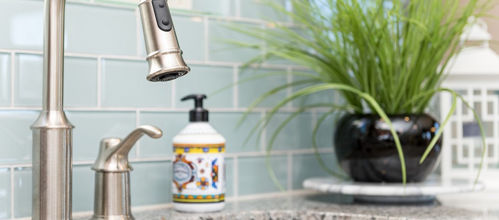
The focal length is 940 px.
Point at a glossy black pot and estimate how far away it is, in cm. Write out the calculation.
Location: (380, 148)
Endpoints: (335, 146), (441, 148)
Size in the image = sqrt((441 - 335)^2 + (148 - 146)^2) = 106 px
Actual size ≈ 17.8 cm
Depth = focal length * actual size / size in the image = 940 * 17.8 / 106 = 157.8 cm
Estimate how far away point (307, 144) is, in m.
1.778
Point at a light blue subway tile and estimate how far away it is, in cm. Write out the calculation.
Location: (72, 81)
Endpoints: (15, 79), (96, 82)
Size in the image = sqrt((96 - 15)^2 + (82 - 79)^2) = 81 px
Actual size ≈ 12.8 cm
Depth = focal length * actual size / size in the image = 940 * 12.8 / 81 = 148.5 cm
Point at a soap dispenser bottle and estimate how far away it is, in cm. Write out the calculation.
Location: (198, 163)
Endpoints: (198, 94), (198, 211)
Size in the image = 211 - 94 = 117 px
Actual size ≈ 18.6 cm
Depth = focal length * actual size / size in the image = 940 * 18.6 / 117 = 149.4 cm
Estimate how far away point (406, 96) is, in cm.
161.0
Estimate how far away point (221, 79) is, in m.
1.654
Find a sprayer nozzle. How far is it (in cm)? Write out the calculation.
Location: (166, 76)
Endpoints: (147, 79), (187, 72)
Size in the image = sqrt((187 - 147)^2 + (79 - 72)^2) = 41 px
Actual size ≈ 5.2 cm
Depth = focal length * actual size / size in the image = 940 * 5.2 / 41 = 119.2 cm
